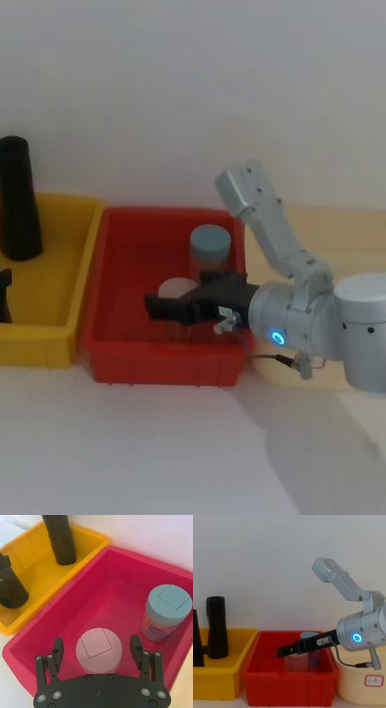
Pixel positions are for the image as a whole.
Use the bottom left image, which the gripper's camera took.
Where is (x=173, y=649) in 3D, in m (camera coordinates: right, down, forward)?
(0.089, 0.045, 0.187)

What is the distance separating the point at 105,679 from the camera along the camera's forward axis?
111 mm

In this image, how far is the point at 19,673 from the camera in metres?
0.171

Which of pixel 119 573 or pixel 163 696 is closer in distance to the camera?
pixel 163 696

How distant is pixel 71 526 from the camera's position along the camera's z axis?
320 mm

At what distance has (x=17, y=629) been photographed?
8.16 inches

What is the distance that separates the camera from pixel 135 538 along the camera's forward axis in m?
0.263

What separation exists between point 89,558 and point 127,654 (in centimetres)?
16.6

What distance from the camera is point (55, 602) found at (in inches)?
8.70

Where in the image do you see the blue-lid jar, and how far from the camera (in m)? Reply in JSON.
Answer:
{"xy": [168, 609], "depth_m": 0.182}

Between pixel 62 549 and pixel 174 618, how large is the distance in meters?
0.246

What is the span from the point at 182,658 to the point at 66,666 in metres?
0.158

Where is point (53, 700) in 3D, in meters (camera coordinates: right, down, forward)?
(-0.027, 0.056, 0.097)

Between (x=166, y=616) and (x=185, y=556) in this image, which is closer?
(x=166, y=616)

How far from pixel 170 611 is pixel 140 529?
144 mm

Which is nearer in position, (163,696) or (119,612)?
(163,696)

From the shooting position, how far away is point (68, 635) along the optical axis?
26.4 centimetres

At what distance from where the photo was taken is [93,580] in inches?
10.87
